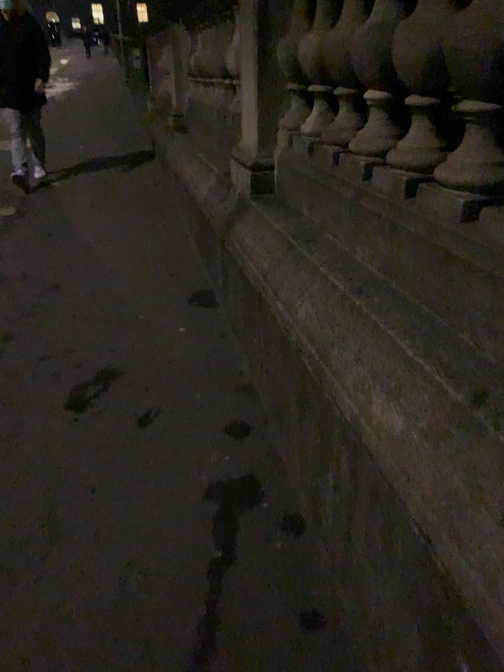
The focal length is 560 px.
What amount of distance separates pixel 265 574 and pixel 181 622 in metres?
0.25

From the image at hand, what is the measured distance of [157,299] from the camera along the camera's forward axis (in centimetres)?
307

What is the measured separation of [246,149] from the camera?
2418mm

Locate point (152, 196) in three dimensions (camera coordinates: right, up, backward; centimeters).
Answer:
(-85, 113, -479)

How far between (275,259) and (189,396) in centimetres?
71

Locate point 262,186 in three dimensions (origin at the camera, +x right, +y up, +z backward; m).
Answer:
(0.05, 0.61, -2.37)

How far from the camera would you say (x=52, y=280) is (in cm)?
338

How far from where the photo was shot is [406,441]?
1004 mm

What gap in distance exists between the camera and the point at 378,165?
5.15 ft

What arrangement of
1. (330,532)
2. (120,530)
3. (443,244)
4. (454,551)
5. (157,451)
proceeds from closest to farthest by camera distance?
(454,551)
(443,244)
(330,532)
(120,530)
(157,451)

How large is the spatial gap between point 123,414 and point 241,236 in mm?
859

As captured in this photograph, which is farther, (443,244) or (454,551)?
(443,244)

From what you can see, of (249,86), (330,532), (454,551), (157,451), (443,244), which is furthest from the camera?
(249,86)

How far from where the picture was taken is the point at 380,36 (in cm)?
144

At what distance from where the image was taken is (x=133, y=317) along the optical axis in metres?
2.88

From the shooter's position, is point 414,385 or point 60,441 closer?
point 414,385

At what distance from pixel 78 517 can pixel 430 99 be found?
1536 millimetres

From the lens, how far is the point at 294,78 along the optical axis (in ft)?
7.16

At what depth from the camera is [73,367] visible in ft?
8.14

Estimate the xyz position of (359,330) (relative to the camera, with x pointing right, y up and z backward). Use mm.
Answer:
(256, -5, -1308)

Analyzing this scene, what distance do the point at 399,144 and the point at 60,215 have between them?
3.64m

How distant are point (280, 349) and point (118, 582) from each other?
798 millimetres

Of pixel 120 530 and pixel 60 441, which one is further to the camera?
pixel 60 441
